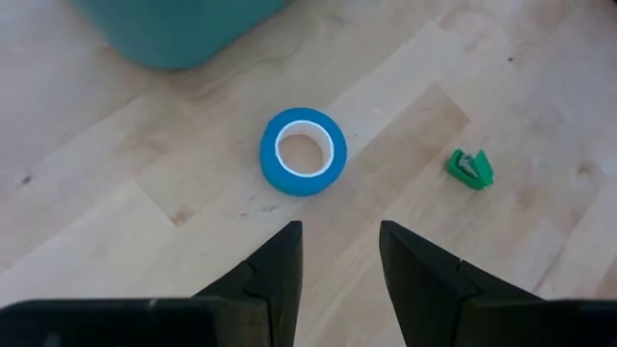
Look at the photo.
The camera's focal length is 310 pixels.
### Can I get the width of the blue tape roll in centimeters?
About 6.2 cm.

